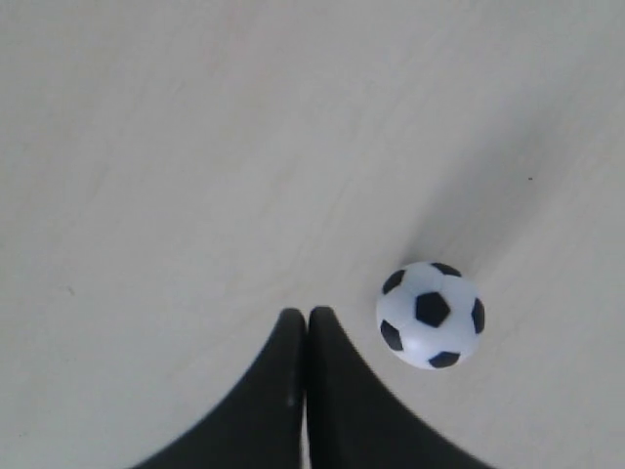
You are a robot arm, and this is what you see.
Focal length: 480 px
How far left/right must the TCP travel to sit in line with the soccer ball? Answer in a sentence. For the fingers to line up with the soccer ball, the hand should shift 3.8 cm right.
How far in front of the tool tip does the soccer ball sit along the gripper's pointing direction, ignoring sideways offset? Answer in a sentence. The along-axis distance from the fingertips to the soccer ball works out to 2.7 cm.
